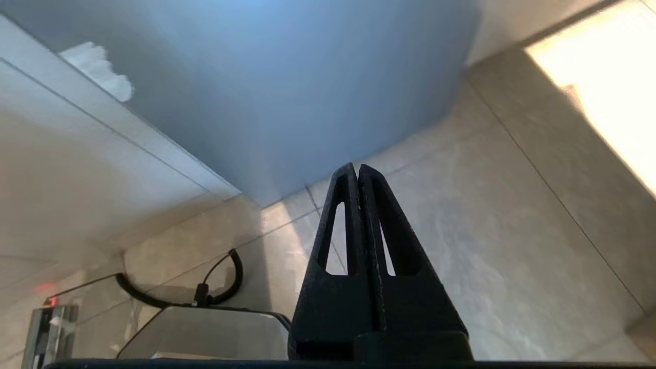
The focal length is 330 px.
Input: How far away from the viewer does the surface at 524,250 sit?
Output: Roughly 906 mm.
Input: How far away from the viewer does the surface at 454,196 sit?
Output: Roughly 980 mm.
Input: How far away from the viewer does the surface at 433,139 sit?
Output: Roughly 1045 mm.
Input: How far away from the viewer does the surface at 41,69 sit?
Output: Roughly 465 mm.
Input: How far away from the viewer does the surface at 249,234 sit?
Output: Roughly 1034 mm.
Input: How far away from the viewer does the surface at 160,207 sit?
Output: Roughly 925 mm.
